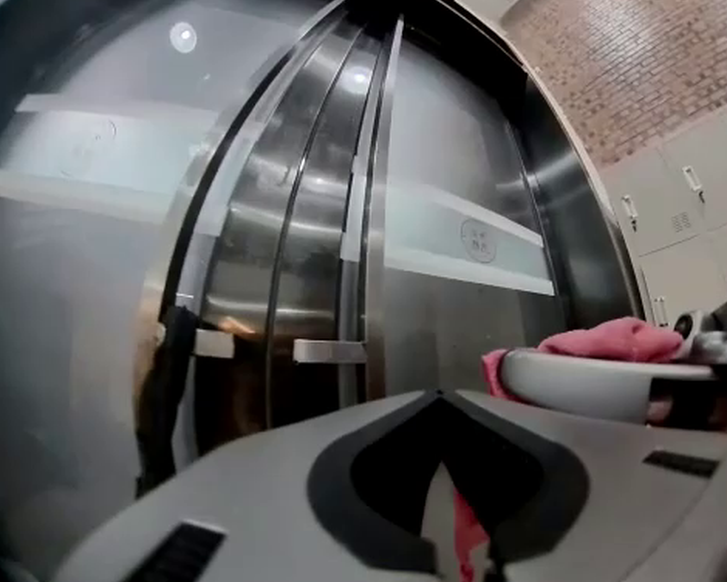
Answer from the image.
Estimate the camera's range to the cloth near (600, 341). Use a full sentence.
The camera sees the cloth near (600, 341) at a depth of 0.078 m.

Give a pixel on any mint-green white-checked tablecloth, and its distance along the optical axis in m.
I can't see the mint-green white-checked tablecloth here.

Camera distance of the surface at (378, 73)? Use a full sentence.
The camera is separated from the surface at (378, 73) by 0.549 m.

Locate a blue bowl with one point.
The camera can't see the blue bowl from here.

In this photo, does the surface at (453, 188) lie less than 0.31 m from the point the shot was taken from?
no

